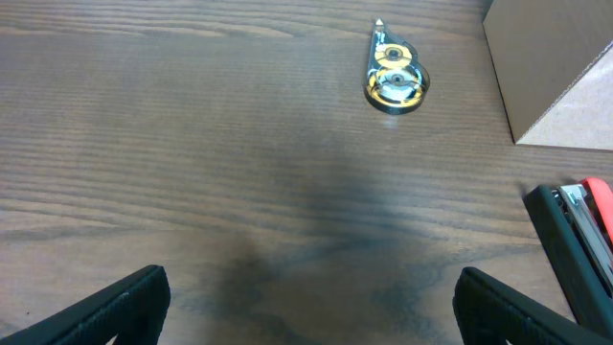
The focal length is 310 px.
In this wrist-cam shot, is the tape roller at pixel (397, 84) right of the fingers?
Yes.
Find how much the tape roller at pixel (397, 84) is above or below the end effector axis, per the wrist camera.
Up by 3.0 cm.
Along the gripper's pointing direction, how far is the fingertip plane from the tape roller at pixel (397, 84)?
16.2 cm.
